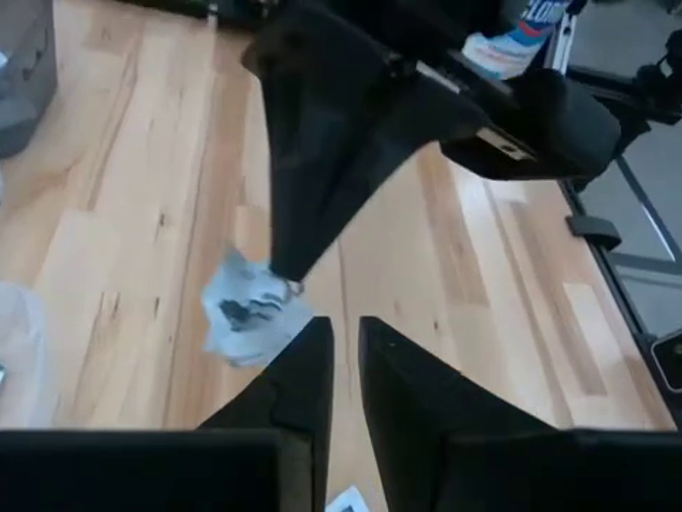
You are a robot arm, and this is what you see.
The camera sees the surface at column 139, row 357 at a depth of 0.289 m.
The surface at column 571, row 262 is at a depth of 0.476 m.
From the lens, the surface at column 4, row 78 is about 0.312 m away.
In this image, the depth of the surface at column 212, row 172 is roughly 0.404 m.
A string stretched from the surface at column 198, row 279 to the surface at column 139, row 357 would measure 0.072 m.
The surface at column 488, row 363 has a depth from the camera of 0.370 m.
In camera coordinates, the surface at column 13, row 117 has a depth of 0.335 m.
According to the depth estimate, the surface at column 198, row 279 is 0.336 m from the camera.
